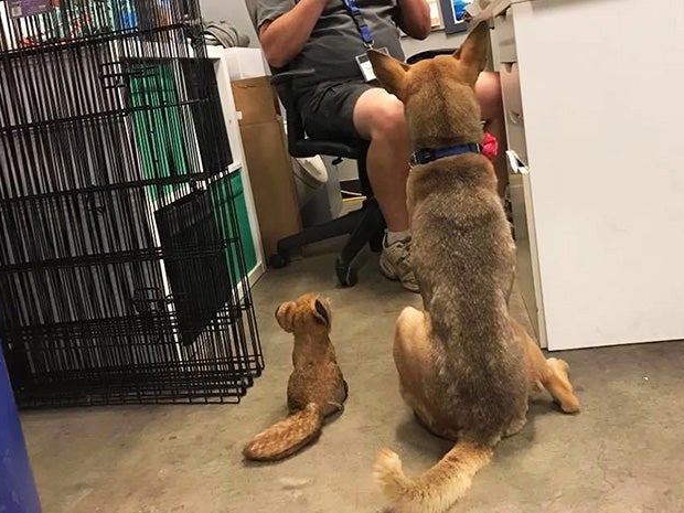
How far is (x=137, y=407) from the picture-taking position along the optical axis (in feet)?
5.95

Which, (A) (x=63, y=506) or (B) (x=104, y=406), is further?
(B) (x=104, y=406)

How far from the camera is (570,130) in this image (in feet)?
5.18

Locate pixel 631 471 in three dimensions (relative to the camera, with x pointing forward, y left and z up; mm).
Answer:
(1217, -503, -373)

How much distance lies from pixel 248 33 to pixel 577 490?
3216mm

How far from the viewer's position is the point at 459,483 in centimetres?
117

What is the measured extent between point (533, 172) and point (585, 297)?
0.32m

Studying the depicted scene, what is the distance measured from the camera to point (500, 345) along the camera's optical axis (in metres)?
1.29

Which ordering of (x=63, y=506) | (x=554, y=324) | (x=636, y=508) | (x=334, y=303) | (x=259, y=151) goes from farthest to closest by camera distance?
(x=259, y=151) > (x=334, y=303) > (x=554, y=324) > (x=63, y=506) > (x=636, y=508)

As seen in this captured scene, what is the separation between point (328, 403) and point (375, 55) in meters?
0.75

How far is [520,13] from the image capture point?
5.07ft

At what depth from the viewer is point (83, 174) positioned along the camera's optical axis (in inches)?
70.6

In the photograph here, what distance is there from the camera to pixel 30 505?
117 centimetres

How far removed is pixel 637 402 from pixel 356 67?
1.48 meters

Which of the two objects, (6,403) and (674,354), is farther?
(674,354)

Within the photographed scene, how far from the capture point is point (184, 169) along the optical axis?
6.03 ft

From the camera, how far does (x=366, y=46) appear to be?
2.42 metres

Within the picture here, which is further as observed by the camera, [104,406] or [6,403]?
[104,406]

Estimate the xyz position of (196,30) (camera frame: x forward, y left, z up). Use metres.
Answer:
(1.80, 0.37, 0.57)

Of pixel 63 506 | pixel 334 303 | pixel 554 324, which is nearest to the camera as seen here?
pixel 63 506

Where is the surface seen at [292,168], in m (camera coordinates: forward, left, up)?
(3.09, 0.21, 0.39)

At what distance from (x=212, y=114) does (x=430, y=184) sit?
71cm

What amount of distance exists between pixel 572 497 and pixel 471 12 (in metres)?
1.99
